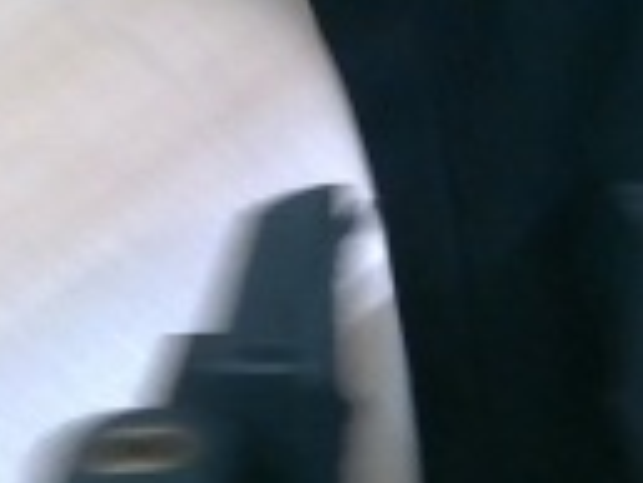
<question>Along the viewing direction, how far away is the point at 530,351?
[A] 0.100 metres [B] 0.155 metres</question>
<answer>A</answer>
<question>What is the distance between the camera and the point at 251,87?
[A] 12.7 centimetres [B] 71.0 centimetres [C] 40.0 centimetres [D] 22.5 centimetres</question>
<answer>A</answer>
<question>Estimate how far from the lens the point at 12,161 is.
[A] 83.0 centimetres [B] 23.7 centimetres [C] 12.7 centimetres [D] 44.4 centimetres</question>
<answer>C</answer>
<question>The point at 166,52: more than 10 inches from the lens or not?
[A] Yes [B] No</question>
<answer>B</answer>
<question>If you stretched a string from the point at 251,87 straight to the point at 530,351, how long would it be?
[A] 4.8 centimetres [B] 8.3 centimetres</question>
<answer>A</answer>
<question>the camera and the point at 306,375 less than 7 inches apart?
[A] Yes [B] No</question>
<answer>A</answer>
